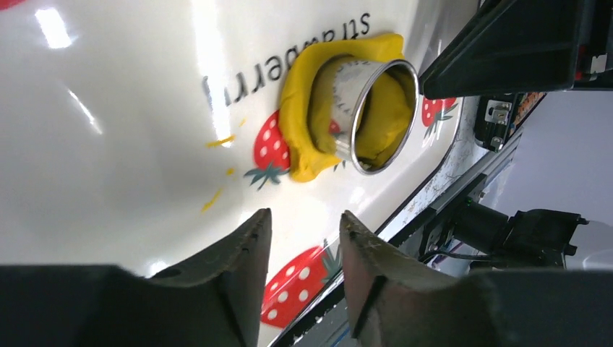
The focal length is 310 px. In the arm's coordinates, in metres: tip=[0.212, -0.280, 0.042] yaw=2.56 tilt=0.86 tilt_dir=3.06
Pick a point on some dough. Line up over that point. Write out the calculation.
Dough: pixel (306, 163)
Going straight down, the gripper lands at: (264, 193)
Gap right in the image ≈ 0.025 m
Gap up in the image ≈ 0.011 m
Image right, in the arm's axes = (cos(yaw), sin(yaw)) = (cos(2.56), sin(2.56)) = (-0.836, 0.549)
Image up, in the arm's axes = (-sin(yaw), cos(yaw)) = (-0.549, -0.836)
Move = gap right × image right + gap up × image up = 0.025 × (-0.836, 0.549) + 0.011 × (-0.549, -0.836) = (-0.027, 0.005) m
Target = tip + move = (0.212, -0.280) + (-0.027, 0.005) = (0.185, -0.275) m
Length of the move = √((-0.027)² + 0.005²) = 0.027 m
Already lined up (within 0.02 m)? 0.027 ≥ 0.02, so no
